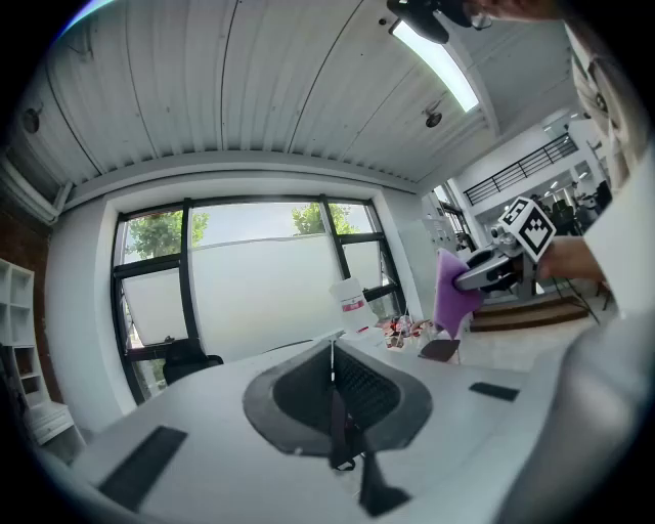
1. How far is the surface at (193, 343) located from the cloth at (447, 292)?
About 1.38 m, straight-line.
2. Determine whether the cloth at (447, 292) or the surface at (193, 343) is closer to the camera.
The cloth at (447, 292).
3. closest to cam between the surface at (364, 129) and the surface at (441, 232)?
Pretty sure it's the surface at (364, 129).
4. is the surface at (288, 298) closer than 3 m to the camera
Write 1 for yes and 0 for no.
1
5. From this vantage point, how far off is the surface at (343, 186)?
Looks like 2.00 m.
